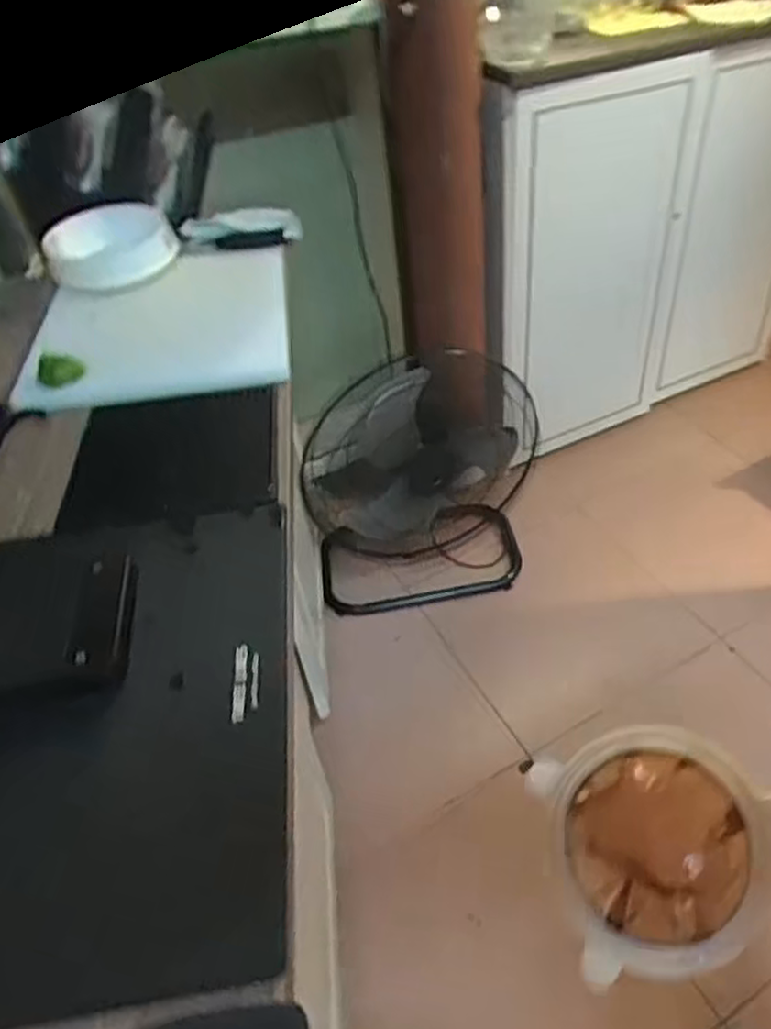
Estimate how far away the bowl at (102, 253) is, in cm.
103.1
